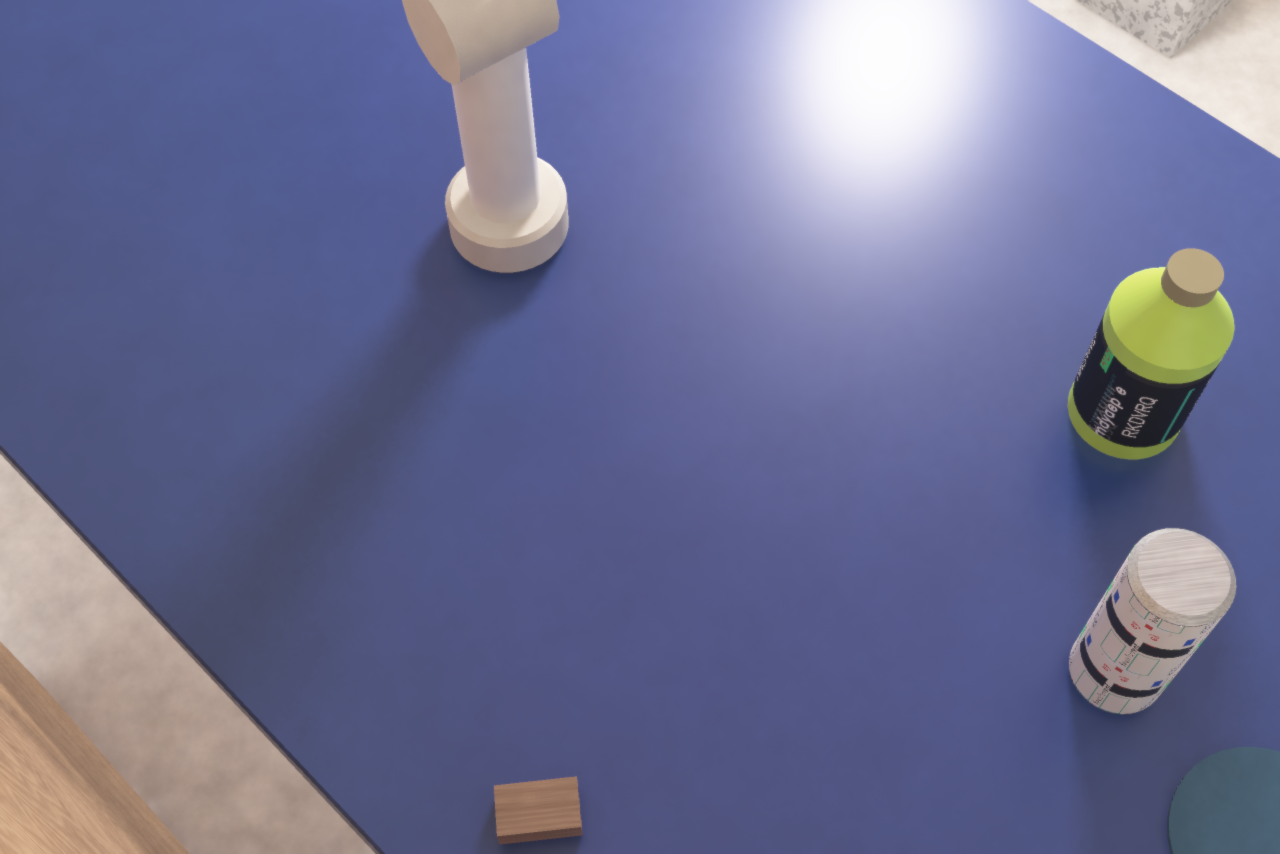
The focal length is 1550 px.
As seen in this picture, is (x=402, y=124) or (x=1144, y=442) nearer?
(x=1144, y=442)

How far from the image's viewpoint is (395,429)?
964mm

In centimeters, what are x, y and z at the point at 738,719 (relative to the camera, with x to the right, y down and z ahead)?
(5.5, 16.4, 86.9)

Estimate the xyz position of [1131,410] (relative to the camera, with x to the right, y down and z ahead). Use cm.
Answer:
(28.6, -1.0, 90.4)

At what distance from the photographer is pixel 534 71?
1111 millimetres

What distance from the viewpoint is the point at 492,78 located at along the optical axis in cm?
88.4

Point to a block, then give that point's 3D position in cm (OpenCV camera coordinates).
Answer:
[537,810], at (-5.5, 20.4, 82.7)

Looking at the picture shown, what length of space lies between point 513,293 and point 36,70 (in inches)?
15.84

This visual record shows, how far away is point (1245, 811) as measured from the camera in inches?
32.92

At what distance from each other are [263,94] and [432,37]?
288 millimetres

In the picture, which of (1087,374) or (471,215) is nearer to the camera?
(1087,374)

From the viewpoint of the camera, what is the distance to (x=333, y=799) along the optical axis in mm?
848

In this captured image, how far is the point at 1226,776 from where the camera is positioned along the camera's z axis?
84.6 centimetres

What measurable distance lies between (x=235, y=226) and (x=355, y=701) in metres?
0.353

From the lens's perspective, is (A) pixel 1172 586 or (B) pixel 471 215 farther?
(B) pixel 471 215

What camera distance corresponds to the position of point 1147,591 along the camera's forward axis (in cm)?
76.0

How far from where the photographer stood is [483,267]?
1.019m

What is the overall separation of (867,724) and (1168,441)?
260mm
